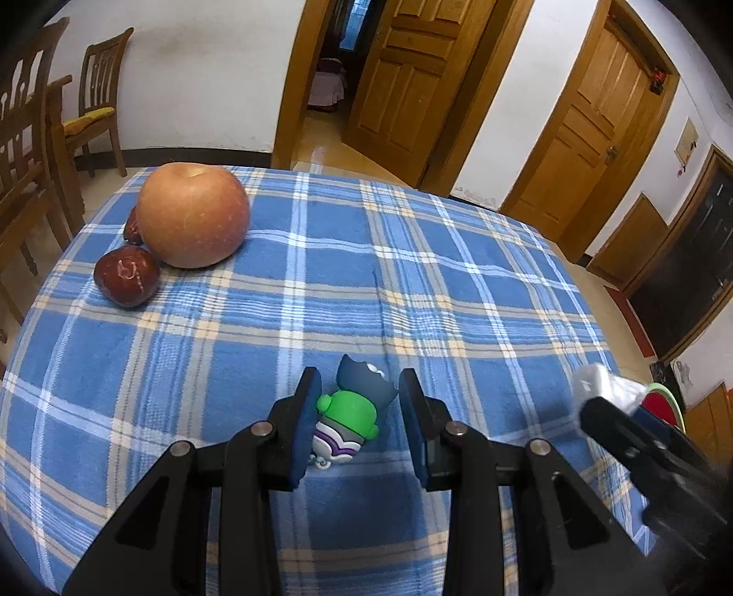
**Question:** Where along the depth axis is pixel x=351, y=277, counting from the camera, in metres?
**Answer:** About 0.190 m.

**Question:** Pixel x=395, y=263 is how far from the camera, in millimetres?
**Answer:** About 212 mm.

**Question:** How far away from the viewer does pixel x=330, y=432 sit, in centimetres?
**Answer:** About 10.4 cm.

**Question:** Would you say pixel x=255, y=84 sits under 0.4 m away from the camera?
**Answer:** No.

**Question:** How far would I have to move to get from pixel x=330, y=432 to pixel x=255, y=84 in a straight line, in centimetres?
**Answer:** About 146.5 cm.

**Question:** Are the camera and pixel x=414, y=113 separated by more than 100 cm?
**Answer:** Yes.

